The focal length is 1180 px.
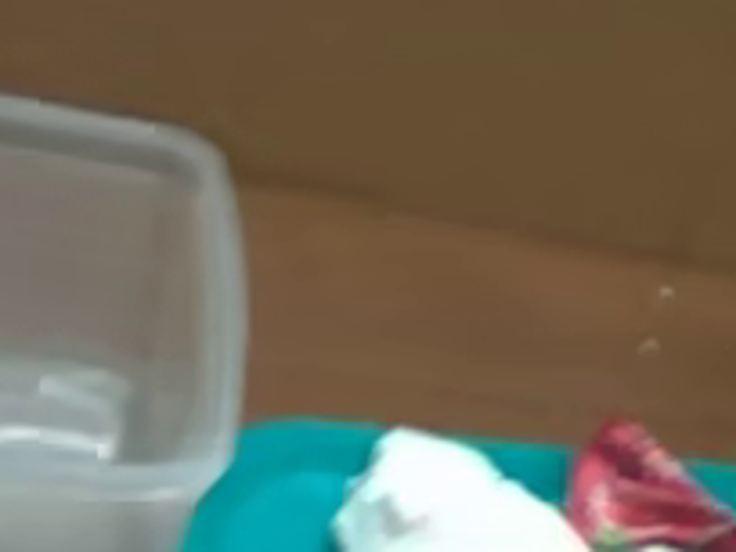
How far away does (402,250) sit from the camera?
0.620 metres

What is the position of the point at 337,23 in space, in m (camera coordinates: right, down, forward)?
(-0.011, -0.123, 0.608)

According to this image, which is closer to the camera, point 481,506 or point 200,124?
point 481,506

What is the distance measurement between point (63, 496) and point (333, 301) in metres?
0.297

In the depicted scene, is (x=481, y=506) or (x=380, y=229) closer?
(x=481, y=506)

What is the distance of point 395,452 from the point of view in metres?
0.421

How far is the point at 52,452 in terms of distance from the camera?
0.428 m

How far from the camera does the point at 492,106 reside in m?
0.633

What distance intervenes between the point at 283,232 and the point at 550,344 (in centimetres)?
14.4

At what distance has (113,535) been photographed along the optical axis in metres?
0.281

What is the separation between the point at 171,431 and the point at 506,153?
0.347 metres

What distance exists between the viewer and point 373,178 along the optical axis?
0.651 meters

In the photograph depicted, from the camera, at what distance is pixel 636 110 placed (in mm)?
639

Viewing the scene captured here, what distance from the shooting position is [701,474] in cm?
48.0

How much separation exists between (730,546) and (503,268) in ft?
0.844

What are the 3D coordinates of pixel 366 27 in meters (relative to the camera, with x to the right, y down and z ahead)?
(0.002, -0.122, 0.609)

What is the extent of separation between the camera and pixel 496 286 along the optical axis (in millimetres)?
611

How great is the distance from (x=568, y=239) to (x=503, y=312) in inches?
4.16

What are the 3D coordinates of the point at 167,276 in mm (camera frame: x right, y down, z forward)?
(-64, 1, 419)

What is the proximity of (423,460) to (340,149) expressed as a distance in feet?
0.851
